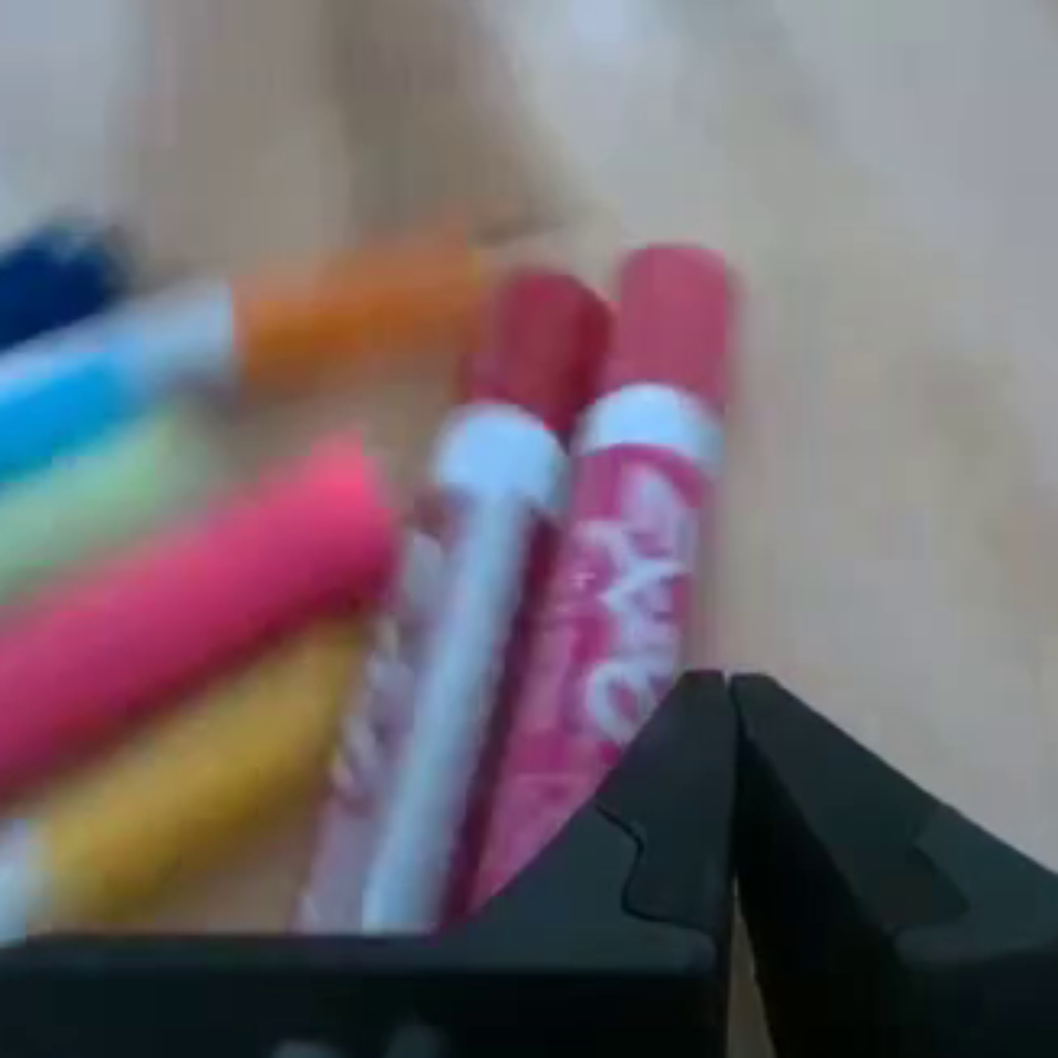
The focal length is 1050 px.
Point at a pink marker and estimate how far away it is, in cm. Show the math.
Position in the image: (616, 596)
Endpoints: (553, 570), (688, 605)
Apparent size = √((688 - 553)² + (605 - 570)²) = 139 px
Actual size ≈ 1.6 cm
Distance from the camera = focal length · actual size / apparent size = 1050 · 1.6 / 139 = 12.1 cm
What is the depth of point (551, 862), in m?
0.066
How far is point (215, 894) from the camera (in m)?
0.117
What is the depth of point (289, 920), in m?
0.114
